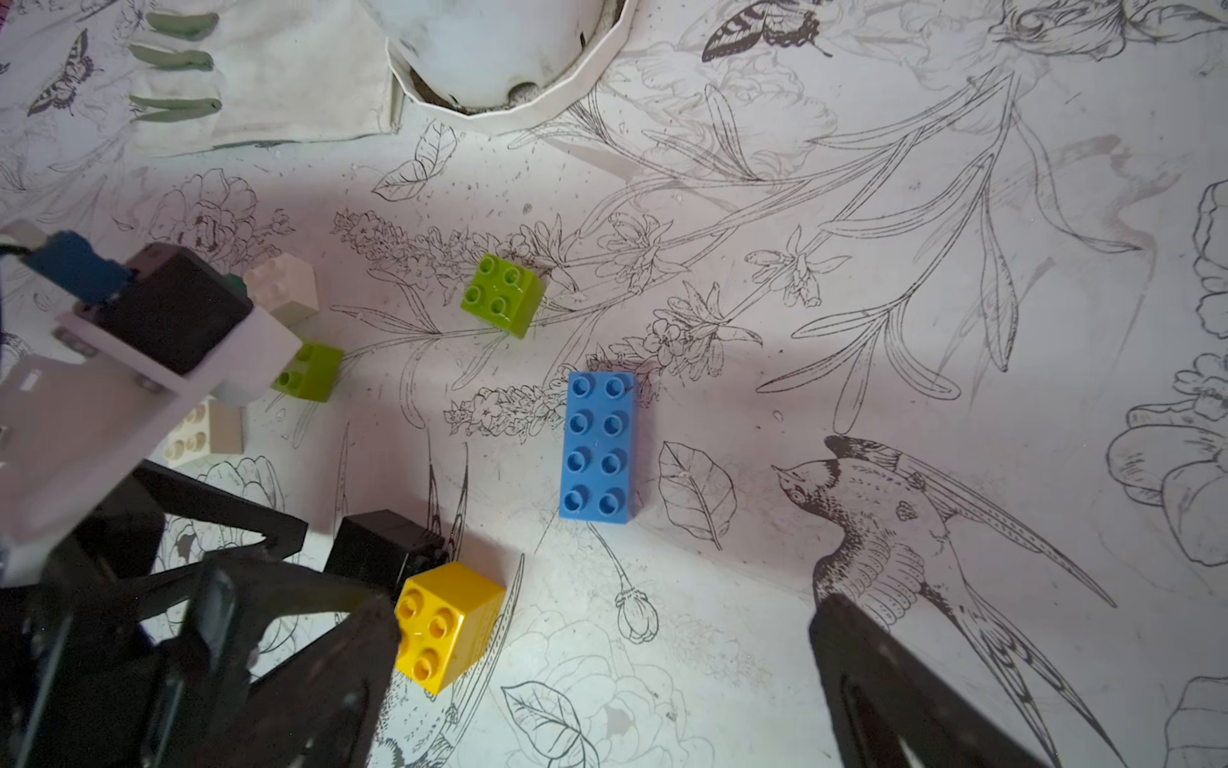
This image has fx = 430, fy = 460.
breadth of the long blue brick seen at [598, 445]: 3.3 centimetres
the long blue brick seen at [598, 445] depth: 19.8 centimetres
